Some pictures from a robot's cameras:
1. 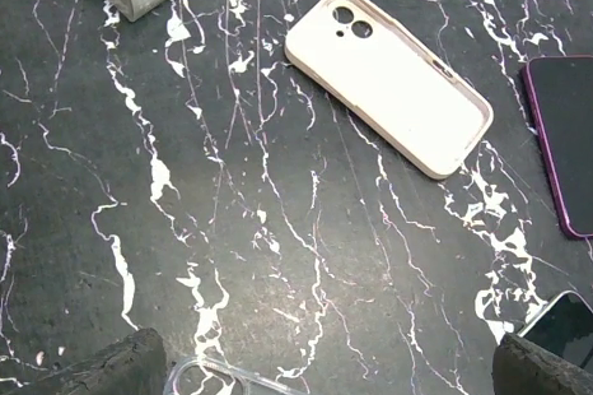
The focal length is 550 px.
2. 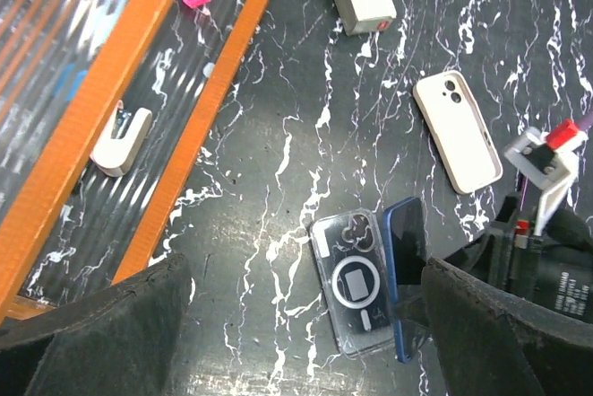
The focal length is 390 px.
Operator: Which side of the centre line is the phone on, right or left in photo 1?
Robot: right
